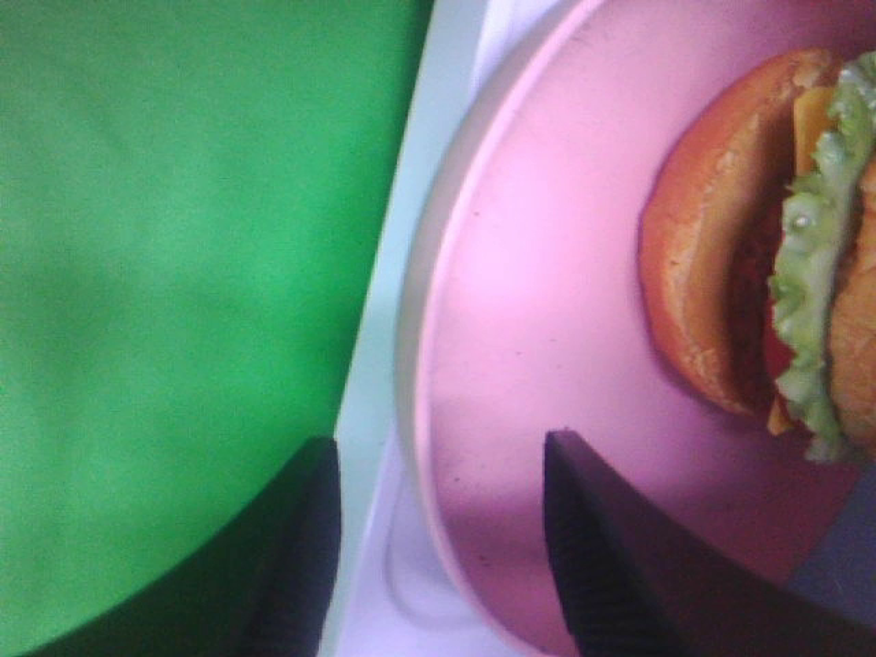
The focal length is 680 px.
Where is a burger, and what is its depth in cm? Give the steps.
Pixel: (758, 242)
Edges: (757, 66), (757, 418)
Span in pixels = 418 − 66 = 352 px
Physical span ≈ 9.9 cm
Depth = focal length × physical span ÷ span in pixels = 680 × 9.9 ÷ 352 = 19.1 cm
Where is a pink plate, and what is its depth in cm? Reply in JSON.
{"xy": [639, 55], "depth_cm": 17.1}
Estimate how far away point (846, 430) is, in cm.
16.6
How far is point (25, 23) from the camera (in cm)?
14.5
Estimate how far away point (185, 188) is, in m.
0.173
